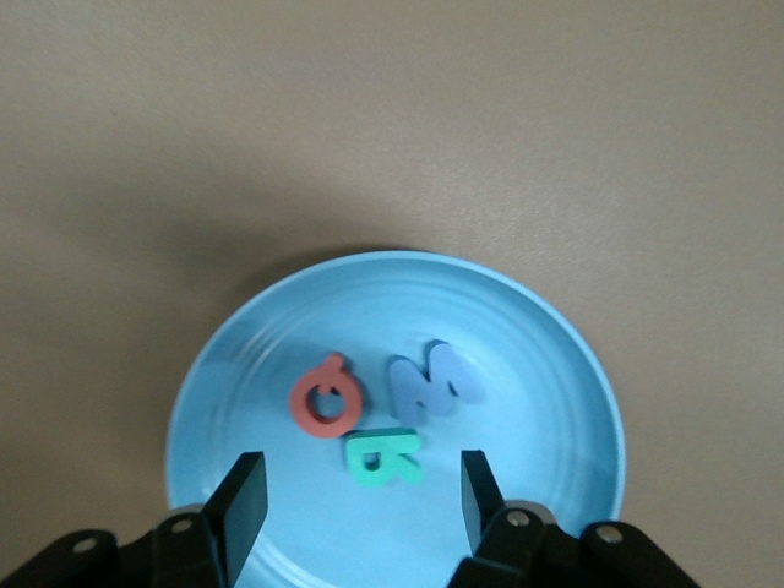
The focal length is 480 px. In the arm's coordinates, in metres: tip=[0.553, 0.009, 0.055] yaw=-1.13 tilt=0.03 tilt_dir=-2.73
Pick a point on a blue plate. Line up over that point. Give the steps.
Blue plate: pixel (545, 423)
Going straight down, the gripper lands at: (369, 409)
Error right in the image ≈ 0.079 m
Error up in the image ≈ -0.008 m
Image right, in the arm's axes = (cos(yaw), sin(yaw)) = (cos(-1.13), sin(-1.13)) = (0.427, -0.904)
Image up, in the arm's axes = (-sin(yaw), cos(yaw)) = (0.904, 0.427)
Move = error right × image right + error up × image up = 0.079 × (0.427, -0.904) + (-0.008) × (0.904, 0.427) = (0.027, -0.075) m
Target = tip + move = (0.553, 0.009) + (0.027, -0.075) = (0.580, -0.066) m
Length of the move = √(0.027² + (-0.075)²) = 0.080 m
Lined up already (within 0.02 m)? 0.080 ≥ 0.02, so no
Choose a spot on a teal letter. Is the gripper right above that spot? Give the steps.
Teal letter: pixel (376, 458)
Going straight down, the gripper lands at: (369, 409)
Error right in the image ≈ 0.002 m
Error up in the image ≈ -0.023 m
Image right, in the arm's axes = (cos(yaw), sin(yaw)) = (cos(-1.13), sin(-1.13)) = (0.427, -0.904)
Image up, in the arm's axes = (-sin(yaw), cos(yaw)) = (0.904, 0.427)
Move = error right × image right + error up × image up = 0.002 × (0.427, -0.904) + (-0.023) × (0.904, 0.427) = (-0.020, -0.012) m
Target = tip + move = (0.553, 0.009) + (-0.020, -0.012) = (0.533, -0.003) m
Length of the move = √((-0.020)² + (-0.012)²) = 0.023 m
Lined up (within 0.02 m)? 0.023 ≥ 0.02, so no
